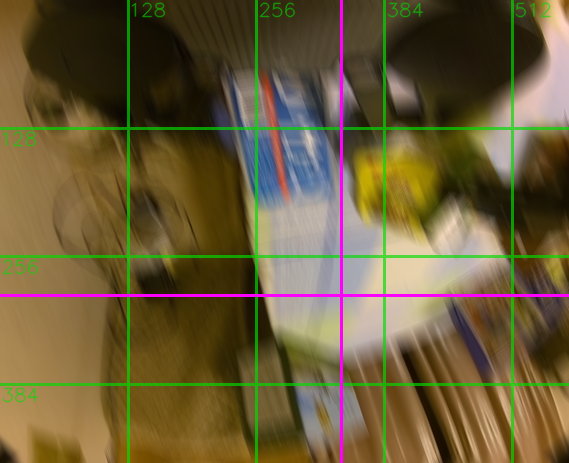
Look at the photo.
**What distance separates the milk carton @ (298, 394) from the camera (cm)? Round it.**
37 cm

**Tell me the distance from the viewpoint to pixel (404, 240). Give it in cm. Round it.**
36 cm

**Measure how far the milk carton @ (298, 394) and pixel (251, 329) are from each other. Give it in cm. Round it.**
29 cm

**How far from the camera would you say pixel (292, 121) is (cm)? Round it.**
12 cm

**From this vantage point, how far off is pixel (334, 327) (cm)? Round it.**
48 cm

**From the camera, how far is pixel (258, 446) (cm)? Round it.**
33 cm

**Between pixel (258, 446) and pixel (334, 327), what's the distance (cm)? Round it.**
27 cm

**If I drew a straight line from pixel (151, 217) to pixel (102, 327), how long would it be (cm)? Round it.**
35 cm

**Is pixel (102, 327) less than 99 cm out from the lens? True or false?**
True

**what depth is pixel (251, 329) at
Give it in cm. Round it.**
64 cm

